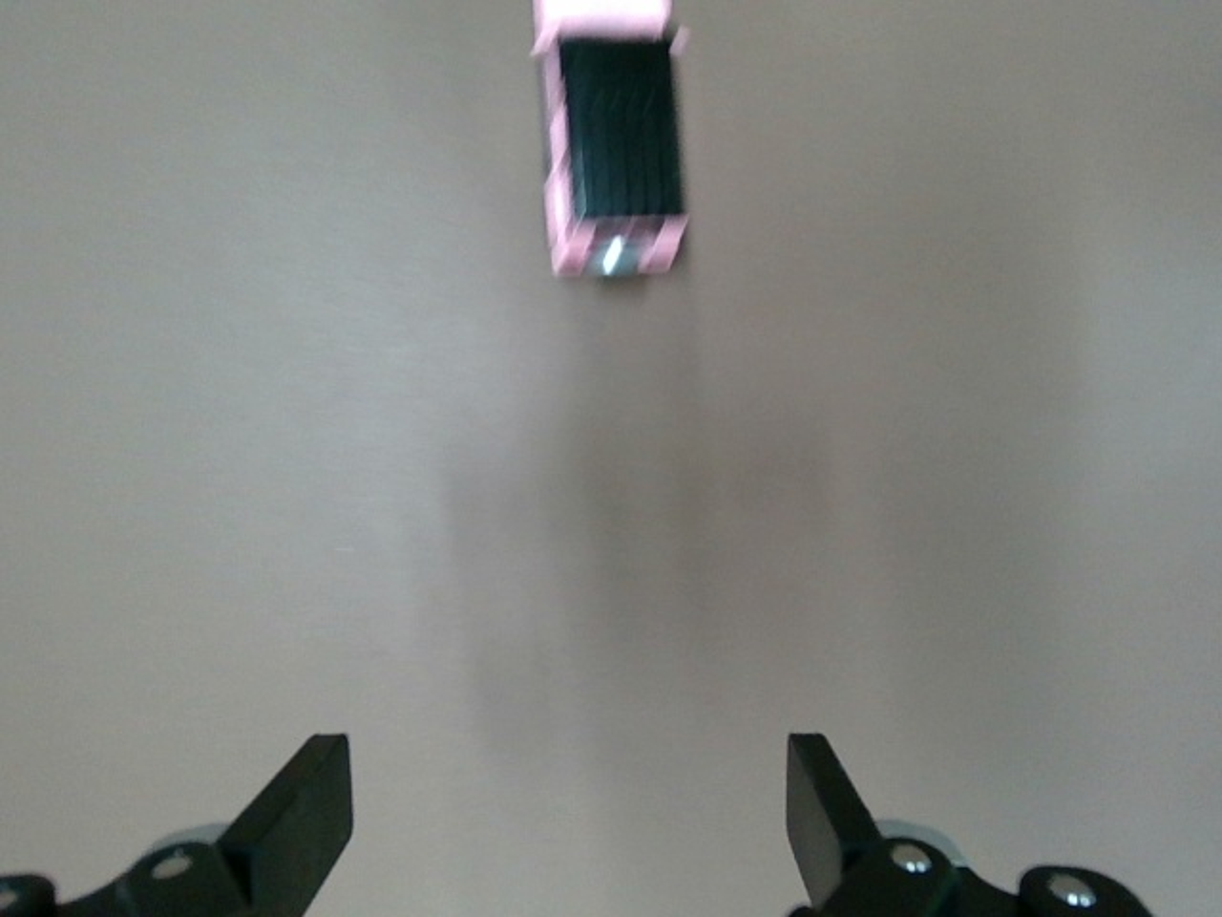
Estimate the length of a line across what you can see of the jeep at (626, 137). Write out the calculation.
Physical size ≈ 5.2 cm
Opposite edges: (547, 138), (681, 137)
Size in pixels = √((681 − 547)² + (138 − 137)²) = 134 px
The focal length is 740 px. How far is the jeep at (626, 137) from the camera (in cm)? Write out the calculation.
Distance = focal length × physical size ÷ size in pixels = 740 × 5.2 ÷ 134 = 28.7 cm
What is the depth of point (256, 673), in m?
0.306
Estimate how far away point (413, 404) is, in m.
0.306
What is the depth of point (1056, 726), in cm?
35.6
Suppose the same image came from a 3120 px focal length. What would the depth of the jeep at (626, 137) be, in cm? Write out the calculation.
Distance = focal length × physical size ÷ size in pixels = 3120 × 5.2 ÷ 134 = 121.1 cm
